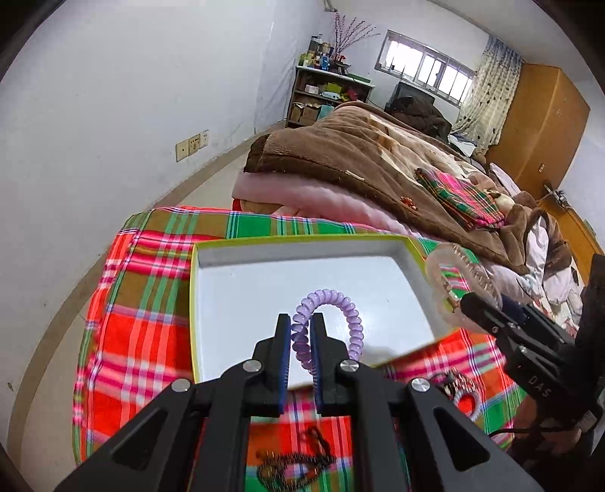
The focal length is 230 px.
15 cm: is point (320, 275) farther than that from the camera? yep
what is distance of the shallow white box seen at (211, 273) to the camera
Measure in centimetres. Roughly is fine. 24 cm
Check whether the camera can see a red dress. nope
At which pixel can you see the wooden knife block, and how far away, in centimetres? I can't see the wooden knife block here.
Estimate the real-world distance between point (430, 303) and point (489, 341). Measure in centimetres. Roughly is fine. 14 cm
